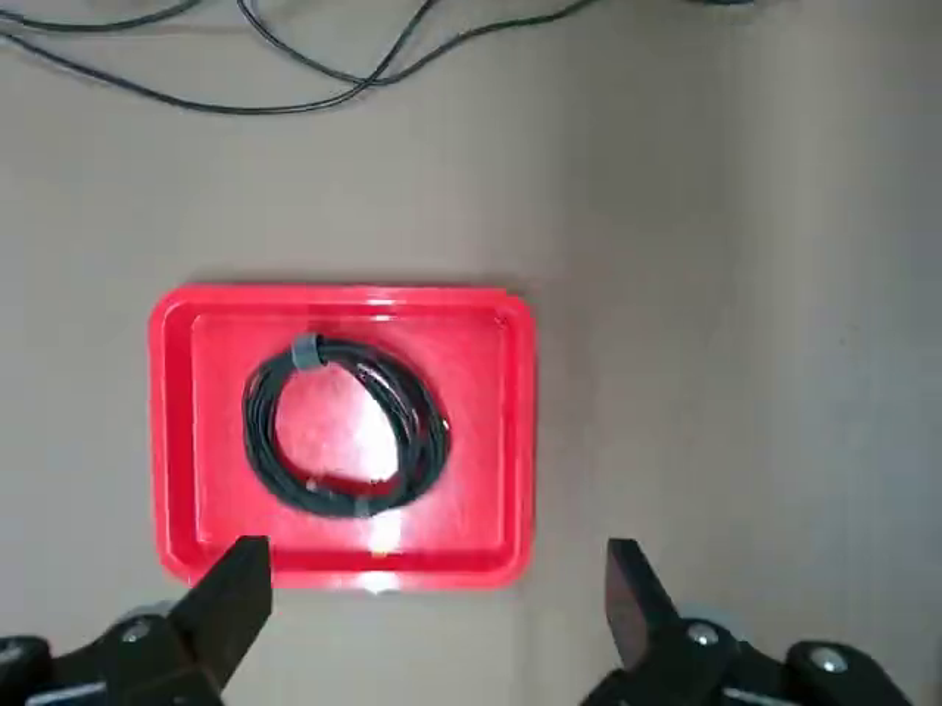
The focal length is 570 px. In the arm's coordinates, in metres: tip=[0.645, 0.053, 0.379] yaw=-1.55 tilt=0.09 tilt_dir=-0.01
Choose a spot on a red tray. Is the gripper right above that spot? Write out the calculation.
Red tray: pixel (183, 441)
Where the gripper would land: (470, 401)
Gap right in the picture ≈ -0.263 m
Gap up in the picture ≈ -0.036 m
Picture right, in the arm's axes = (cos(yaw), sin(yaw)) = (cos(-1.55), sin(-1.55)) = (0.021, -1.000)
Picture up, in the arm's axes = (-sin(yaw), cos(yaw)) = (1.000, 0.021)
Move = gap right * picture right + gap up * picture up = -0.263 * (0.021, -1.000) + (-0.036) * (1.000, 0.021) = (-0.042, 0.262) m
Target = tip + move = (0.645, 0.053) + (-0.042, 0.262) = (0.603, 0.315) m
Length of the move = sqrt((-0.042)^2 + 0.262^2) = 0.265 m
Lined up (within 0.02 m)? 0.265 >= 0.02, so no
